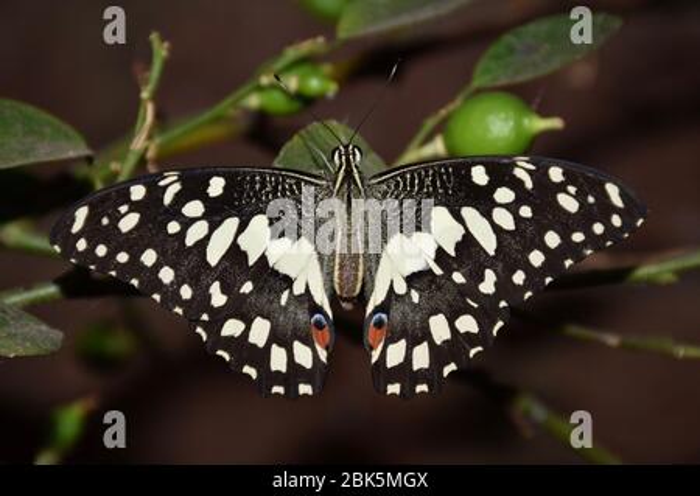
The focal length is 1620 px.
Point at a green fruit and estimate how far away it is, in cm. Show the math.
Position in the image: (495, 126)
Edge pixels: (445, 131), (560, 120)
Size in the image = √((560 - 445)² + (131 - 120)²) = 116 px
Physical size ≈ 1.7 cm
Distance = focal length × physical size / size in the image = 1620 × 1.7 / 116 = 23.7 cm
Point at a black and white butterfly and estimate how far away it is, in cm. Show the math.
Position in the image: (299, 280)
Edge pixels: (66, 257), (640, 224)
Size in the image = √((640 - 66)² + (257 - 224)²) = 575 px
Physical size ≈ 8.4 cm
Distance = focal length × physical size / size in the image = 1620 × 8.4 / 575 = 23.7 cm
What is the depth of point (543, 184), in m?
0.23
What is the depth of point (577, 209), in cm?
23.0
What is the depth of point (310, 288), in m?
0.24
